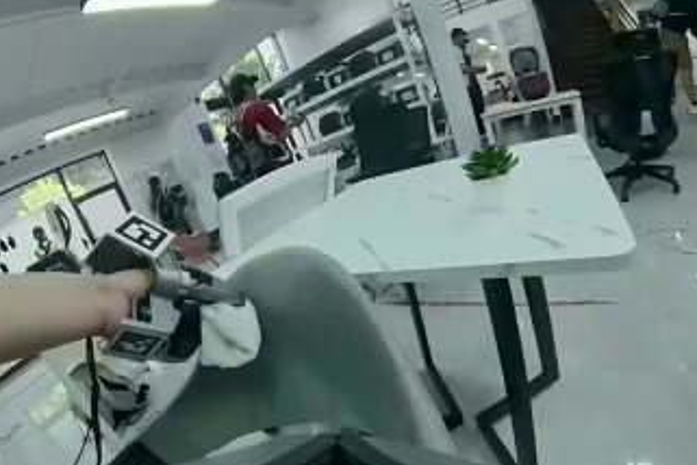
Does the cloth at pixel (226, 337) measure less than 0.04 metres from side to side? Nope.
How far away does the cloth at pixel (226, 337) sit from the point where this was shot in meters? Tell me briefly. 0.378 metres.
